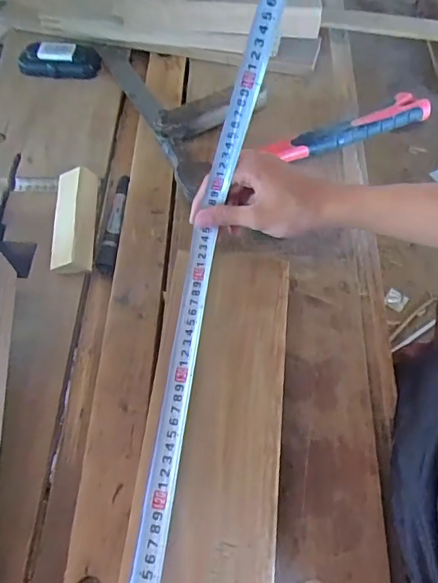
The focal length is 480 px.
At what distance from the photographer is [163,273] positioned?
20.70 inches

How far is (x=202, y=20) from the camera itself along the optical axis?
0.610 m

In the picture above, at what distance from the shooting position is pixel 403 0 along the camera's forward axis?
2213mm

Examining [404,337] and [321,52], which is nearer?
[321,52]

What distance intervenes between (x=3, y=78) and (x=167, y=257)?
0.392m

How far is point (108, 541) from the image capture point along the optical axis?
16.02 inches

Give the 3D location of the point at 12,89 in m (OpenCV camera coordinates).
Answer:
(-0.288, -0.283, 0.659)

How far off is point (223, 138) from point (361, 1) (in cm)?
201.1

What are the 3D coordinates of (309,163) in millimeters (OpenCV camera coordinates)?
(109, -155, 573)

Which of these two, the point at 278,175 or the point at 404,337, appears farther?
the point at 404,337

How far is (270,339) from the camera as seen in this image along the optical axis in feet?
1.461

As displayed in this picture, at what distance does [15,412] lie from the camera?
18.15 inches

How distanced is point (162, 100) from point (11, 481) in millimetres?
504

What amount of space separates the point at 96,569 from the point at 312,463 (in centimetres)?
20.2

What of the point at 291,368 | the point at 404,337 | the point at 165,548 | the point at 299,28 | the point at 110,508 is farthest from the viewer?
the point at 404,337

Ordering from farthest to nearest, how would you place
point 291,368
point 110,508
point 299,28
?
1. point 299,28
2. point 291,368
3. point 110,508

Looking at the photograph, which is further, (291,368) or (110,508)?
(291,368)

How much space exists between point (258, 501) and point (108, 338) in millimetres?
209

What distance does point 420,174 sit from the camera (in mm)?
1698

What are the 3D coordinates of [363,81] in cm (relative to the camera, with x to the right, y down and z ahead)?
(55.8, -81.2, 182.2)

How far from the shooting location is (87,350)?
503 mm

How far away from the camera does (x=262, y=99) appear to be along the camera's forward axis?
617 mm

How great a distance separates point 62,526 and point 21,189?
1.247ft
